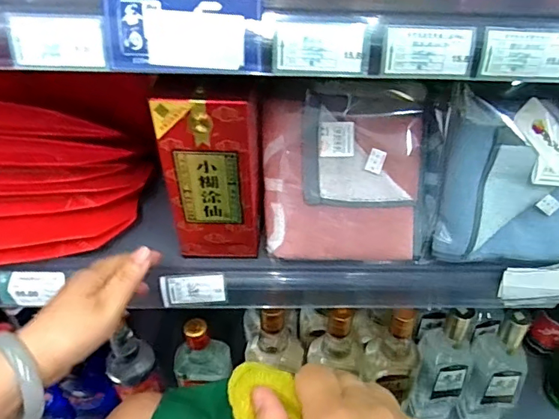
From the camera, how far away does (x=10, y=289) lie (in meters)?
0.527

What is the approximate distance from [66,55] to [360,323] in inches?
20.41

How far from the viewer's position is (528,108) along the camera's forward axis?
1.449ft

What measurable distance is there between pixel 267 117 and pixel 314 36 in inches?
6.62

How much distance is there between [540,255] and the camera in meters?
0.487

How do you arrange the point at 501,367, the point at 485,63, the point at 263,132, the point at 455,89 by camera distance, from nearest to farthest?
the point at 485,63
the point at 455,89
the point at 263,132
the point at 501,367

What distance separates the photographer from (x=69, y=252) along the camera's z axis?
0.516 m

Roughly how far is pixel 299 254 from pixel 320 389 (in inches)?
9.86

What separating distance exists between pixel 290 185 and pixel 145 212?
0.186 m

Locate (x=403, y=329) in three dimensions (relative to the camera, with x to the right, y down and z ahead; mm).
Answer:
(159, 154, 605)

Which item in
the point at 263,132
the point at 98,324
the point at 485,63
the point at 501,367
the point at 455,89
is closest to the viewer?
the point at 485,63

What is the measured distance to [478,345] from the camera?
2.231 feet

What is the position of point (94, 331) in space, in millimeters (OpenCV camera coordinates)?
(-139, 92, 373)

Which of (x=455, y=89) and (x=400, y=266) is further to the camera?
(x=400, y=266)

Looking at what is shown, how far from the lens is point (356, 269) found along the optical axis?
20.56 inches

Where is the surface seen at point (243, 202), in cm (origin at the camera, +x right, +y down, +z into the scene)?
(-3.4, -0.7, 46.1)

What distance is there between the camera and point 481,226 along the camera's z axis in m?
0.475

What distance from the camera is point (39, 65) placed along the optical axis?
0.339 meters

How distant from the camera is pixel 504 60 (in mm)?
329

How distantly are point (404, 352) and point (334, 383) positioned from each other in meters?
0.411

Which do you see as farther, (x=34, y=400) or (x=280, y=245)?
(x=280, y=245)

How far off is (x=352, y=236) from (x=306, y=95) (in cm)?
15.2
